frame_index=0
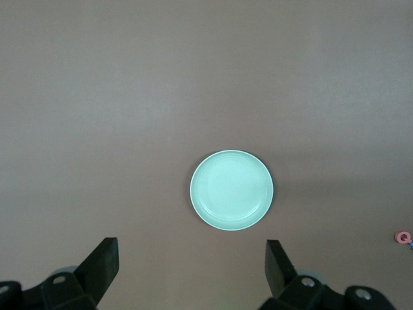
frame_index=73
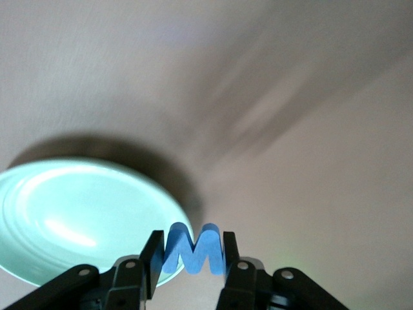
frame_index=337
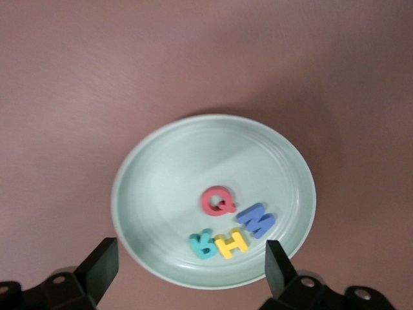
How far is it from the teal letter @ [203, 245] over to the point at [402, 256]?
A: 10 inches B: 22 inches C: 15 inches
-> A: 10 inches
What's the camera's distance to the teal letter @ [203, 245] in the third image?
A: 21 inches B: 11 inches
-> B: 11 inches
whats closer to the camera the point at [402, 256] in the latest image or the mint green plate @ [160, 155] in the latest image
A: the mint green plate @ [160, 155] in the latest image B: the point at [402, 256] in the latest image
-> A: the mint green plate @ [160, 155] in the latest image
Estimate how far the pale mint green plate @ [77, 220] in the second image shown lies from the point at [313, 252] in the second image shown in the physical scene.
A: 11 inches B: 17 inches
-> A: 11 inches
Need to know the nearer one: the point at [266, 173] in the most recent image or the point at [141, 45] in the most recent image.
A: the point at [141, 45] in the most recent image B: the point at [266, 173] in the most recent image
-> A: the point at [141, 45] in the most recent image
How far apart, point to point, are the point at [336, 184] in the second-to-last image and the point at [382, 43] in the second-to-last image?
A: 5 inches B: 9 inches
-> A: 5 inches
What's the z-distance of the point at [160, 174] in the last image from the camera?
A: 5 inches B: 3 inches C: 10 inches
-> C: 10 inches
